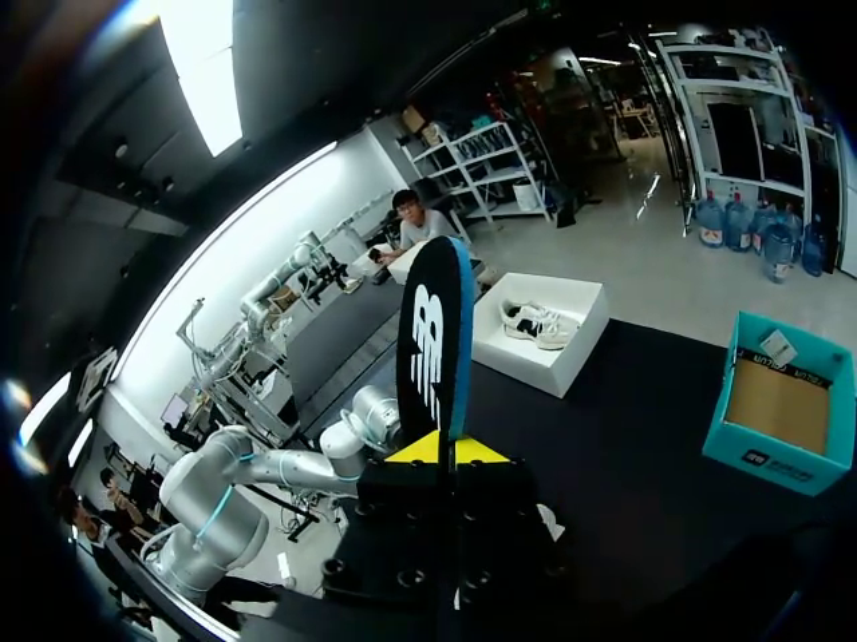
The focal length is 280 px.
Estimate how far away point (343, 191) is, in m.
4.09
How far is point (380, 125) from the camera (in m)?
3.96
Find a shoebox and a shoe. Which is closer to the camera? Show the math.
Shoebox: pixel (549, 371), depth: about 60.6 cm
Shoe: pixel (533, 321), depth: about 82.4 cm
Depths: 60.6 < 82.4
Answer: shoebox
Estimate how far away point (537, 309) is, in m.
0.84
